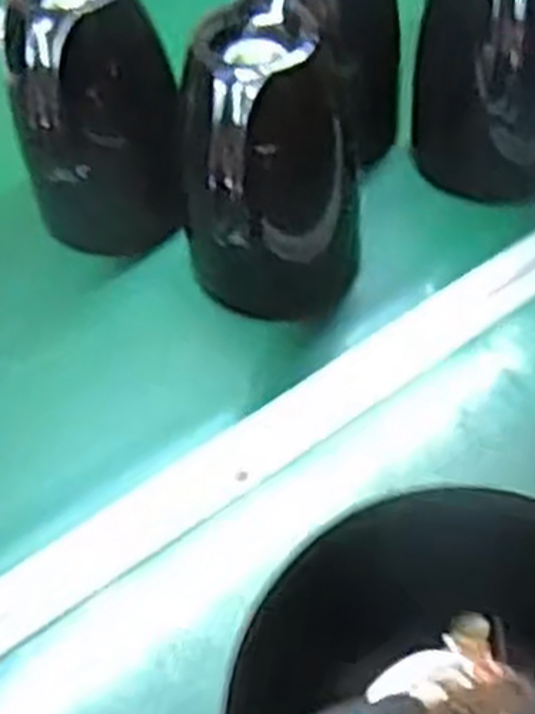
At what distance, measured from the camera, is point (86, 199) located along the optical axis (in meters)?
0.824

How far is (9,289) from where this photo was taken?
2.740 ft

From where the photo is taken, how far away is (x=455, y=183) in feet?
2.861

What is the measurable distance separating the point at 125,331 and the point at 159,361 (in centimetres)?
4.0

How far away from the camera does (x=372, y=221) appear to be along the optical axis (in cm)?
85.2

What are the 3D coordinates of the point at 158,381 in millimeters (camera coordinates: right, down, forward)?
(-79, 18, 780)

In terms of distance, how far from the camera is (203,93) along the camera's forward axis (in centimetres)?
66.5

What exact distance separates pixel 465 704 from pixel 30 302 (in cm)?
58.7

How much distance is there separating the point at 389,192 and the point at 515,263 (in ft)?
0.413

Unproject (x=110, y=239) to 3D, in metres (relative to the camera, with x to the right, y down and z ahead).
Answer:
(-0.122, -0.091, 0.844)

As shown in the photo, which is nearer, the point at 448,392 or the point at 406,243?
the point at 448,392

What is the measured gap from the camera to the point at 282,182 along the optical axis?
2.365ft

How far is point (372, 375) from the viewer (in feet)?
2.498

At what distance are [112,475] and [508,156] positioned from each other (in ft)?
1.246

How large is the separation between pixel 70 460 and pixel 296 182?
0.803ft

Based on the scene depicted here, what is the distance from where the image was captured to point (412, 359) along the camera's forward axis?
2.518 feet

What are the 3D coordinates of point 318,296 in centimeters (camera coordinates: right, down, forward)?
(3.8, -4.4, 79.1)

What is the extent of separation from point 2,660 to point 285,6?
44.6 centimetres

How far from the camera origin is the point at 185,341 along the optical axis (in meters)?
0.800
